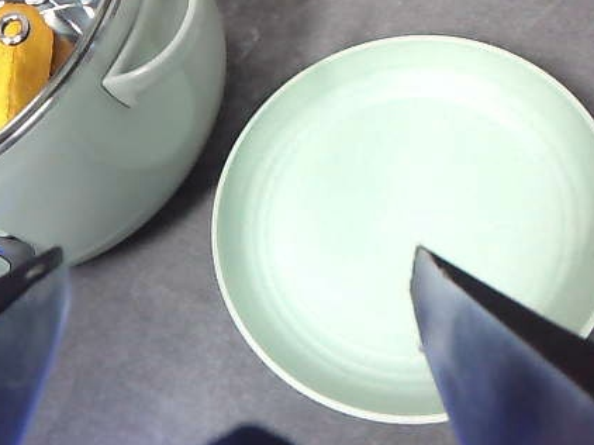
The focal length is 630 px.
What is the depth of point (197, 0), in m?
0.300
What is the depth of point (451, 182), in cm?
33.4
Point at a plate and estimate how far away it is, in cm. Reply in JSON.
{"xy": [441, 142], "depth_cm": 34.5}
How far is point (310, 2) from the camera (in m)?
0.432
